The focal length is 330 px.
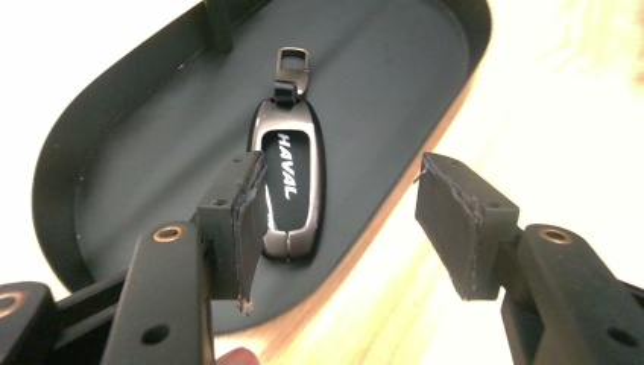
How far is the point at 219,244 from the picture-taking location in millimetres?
75

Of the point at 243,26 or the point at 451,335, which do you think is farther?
the point at 243,26

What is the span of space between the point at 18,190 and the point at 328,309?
6.70 inches

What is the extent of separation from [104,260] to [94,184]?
0.04m

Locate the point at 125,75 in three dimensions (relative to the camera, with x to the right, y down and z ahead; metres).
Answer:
(-0.108, -0.059, 0.179)

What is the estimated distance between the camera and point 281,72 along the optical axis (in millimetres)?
204

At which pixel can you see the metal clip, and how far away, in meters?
[292,64], 0.216 meters

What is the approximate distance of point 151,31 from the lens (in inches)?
8.64

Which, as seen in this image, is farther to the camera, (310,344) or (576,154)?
(576,154)

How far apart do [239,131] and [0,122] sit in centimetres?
13.1

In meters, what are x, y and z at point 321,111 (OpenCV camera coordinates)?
(-0.001, -0.044, 0.205)

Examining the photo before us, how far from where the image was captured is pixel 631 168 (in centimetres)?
20.7

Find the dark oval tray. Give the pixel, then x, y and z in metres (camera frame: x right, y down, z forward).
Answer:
[128, 137], at (-0.110, -0.026, 0.186)

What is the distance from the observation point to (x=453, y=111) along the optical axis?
21.3 cm

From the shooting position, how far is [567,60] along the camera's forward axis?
0.24 meters

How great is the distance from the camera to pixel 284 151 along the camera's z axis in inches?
6.91

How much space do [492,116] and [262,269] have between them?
17.4 centimetres

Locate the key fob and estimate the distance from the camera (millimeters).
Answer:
(289,183), 170 millimeters

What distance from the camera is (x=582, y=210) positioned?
0.632ft

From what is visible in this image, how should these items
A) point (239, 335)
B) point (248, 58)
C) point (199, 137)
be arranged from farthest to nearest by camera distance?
point (248, 58)
point (199, 137)
point (239, 335)
